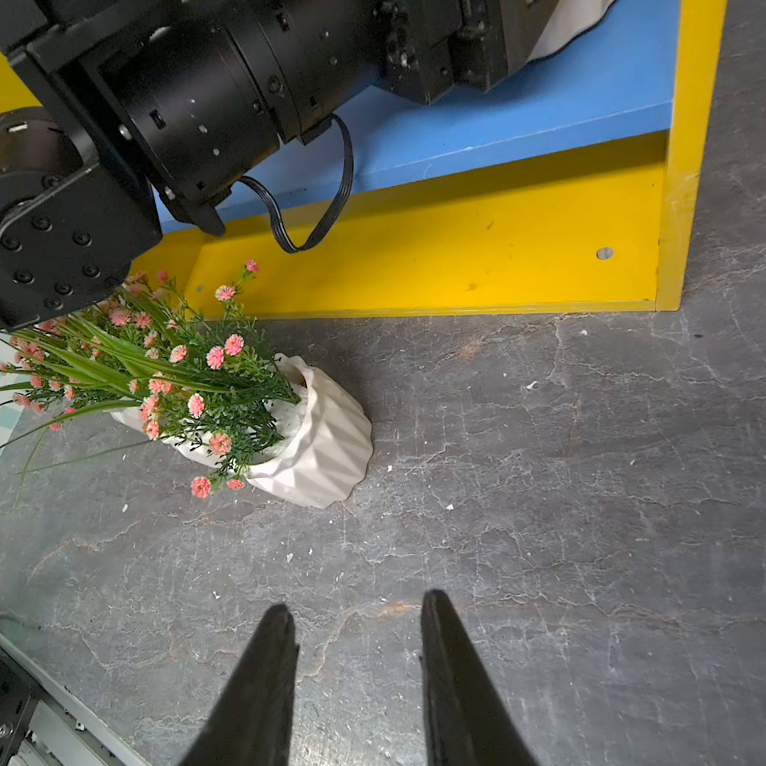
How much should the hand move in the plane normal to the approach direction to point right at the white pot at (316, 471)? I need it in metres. It's 0.023 m left and 0.094 m down in the gripper's frame.
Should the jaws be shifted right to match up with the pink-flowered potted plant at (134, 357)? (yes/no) No
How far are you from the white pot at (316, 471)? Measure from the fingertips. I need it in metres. Looks like 0.206 m.
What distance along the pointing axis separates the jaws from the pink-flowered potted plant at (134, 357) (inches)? Around 7.0 in forward.
